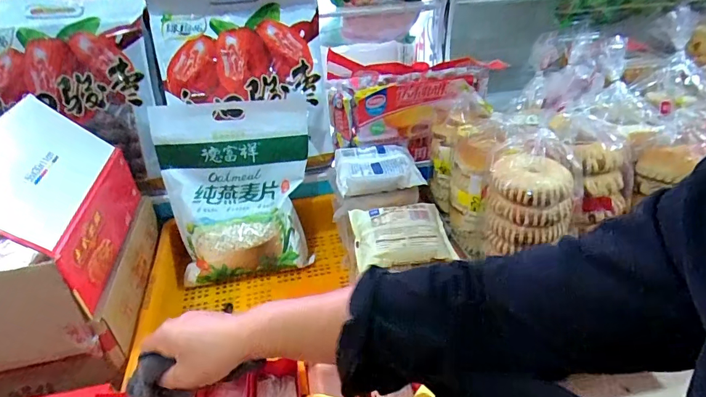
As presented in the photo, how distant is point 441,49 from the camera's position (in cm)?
100.0

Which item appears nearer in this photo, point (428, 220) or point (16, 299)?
point (16, 299)

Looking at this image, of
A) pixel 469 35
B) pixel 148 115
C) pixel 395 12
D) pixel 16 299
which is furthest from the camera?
pixel 469 35

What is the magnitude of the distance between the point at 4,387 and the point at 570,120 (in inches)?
35.02

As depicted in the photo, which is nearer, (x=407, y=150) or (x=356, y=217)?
(x=356, y=217)

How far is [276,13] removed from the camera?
31.32 inches

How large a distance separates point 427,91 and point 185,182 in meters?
0.494

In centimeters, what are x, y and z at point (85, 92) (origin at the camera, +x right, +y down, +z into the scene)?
(-48.5, -19.3, 76.7)

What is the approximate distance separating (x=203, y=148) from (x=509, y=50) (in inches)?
34.32

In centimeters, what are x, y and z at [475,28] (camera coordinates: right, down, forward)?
(28.5, -39.7, 98.5)

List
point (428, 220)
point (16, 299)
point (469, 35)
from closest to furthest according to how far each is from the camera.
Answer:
point (16, 299) < point (428, 220) < point (469, 35)

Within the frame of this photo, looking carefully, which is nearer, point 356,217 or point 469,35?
point 356,217

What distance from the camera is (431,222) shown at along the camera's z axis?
710mm

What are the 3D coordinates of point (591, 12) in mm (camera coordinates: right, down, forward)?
(512, -399, 909)

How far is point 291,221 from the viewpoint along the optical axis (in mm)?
830

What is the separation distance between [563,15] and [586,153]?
48.5 centimetres

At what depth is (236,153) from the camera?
811 millimetres

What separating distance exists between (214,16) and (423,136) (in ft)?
1.526

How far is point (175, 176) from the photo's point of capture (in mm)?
815

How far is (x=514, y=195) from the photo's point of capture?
571 millimetres

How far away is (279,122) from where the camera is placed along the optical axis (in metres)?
0.799

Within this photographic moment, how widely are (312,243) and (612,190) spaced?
1.892ft

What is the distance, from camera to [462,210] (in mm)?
716
